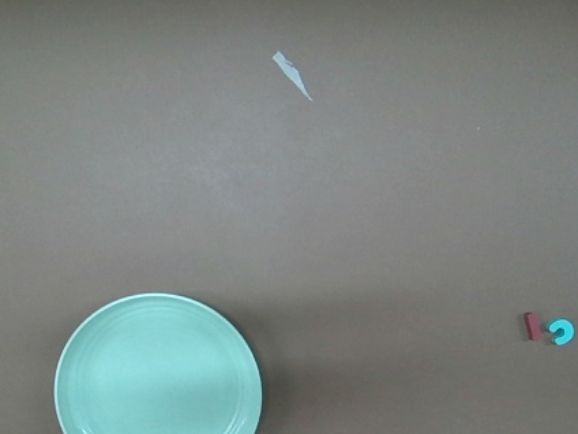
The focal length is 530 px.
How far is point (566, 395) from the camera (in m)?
0.525
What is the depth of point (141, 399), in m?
0.521
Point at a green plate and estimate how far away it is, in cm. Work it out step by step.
Location: (158, 386)
Edge pixels: (55, 393), (261, 393)
Size in pixels = 261 - 55 = 206 px
True size ≈ 19.6 cm
Depth = focal length · true size / size in pixels = 530 · 19.6 / 206 = 50.4 cm
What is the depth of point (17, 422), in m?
0.532
